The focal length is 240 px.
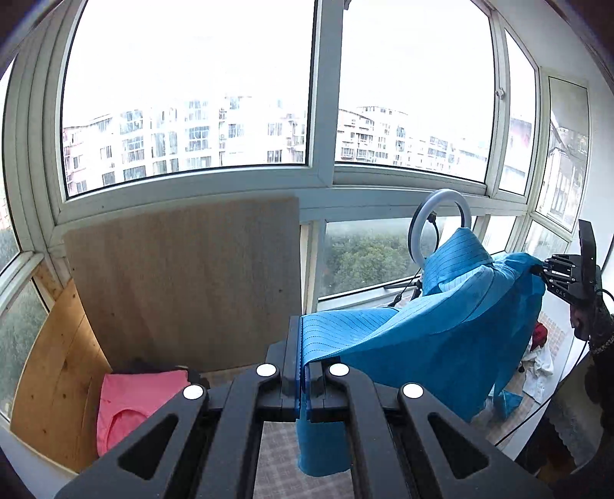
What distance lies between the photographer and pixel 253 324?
615 millimetres

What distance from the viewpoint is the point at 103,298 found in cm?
42.1

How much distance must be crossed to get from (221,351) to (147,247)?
1.008ft

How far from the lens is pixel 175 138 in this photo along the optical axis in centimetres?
39.3

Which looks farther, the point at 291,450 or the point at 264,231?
the point at 264,231

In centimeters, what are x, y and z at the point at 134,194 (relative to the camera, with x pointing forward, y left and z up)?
(37.6, 34.6, 12.9)

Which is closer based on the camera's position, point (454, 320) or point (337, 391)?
point (337, 391)

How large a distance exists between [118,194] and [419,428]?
54.9 centimetres

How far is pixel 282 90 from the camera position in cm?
41.5

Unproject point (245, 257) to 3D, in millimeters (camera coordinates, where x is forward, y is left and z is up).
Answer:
(528, 134, 0)

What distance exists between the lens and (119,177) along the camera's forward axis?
369 millimetres

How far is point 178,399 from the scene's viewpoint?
60 millimetres

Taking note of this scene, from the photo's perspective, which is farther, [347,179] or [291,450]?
[347,179]

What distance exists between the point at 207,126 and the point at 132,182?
0.20 m

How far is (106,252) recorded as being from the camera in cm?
39.1

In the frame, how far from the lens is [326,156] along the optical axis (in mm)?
509

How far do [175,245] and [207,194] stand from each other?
12.9 centimetres
